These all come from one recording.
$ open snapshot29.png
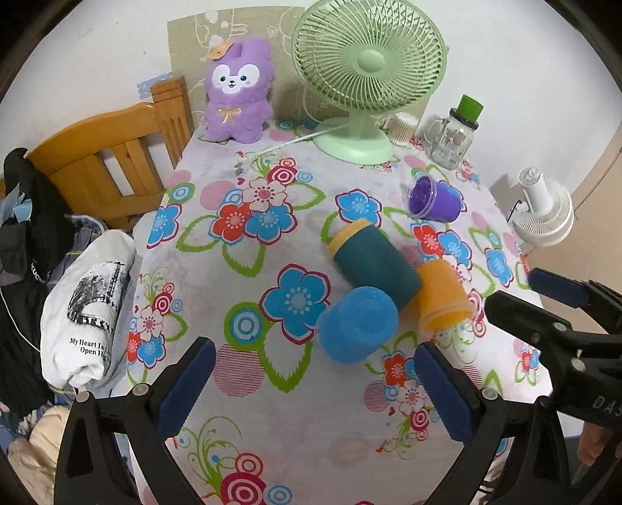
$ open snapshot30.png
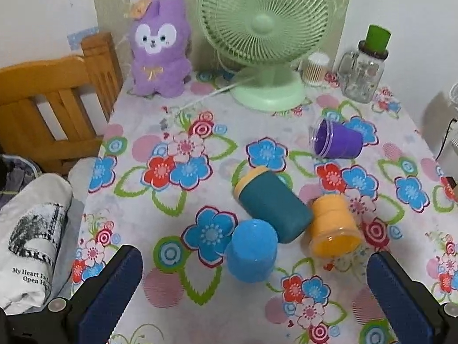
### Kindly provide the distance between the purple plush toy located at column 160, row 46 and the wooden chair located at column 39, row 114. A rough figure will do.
485 millimeters

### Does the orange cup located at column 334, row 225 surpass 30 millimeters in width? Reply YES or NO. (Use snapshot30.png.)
YES

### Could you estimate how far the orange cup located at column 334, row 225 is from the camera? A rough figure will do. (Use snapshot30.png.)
335 millimeters

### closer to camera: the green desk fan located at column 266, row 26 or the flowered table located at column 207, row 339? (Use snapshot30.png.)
the flowered table

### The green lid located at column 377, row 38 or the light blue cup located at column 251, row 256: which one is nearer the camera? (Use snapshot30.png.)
the light blue cup

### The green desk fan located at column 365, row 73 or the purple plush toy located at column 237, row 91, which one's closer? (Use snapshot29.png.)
the green desk fan

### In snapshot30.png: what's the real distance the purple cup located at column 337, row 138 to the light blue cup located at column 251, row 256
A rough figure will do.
259 millimeters

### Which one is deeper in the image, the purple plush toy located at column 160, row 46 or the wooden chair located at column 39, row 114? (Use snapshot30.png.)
the wooden chair

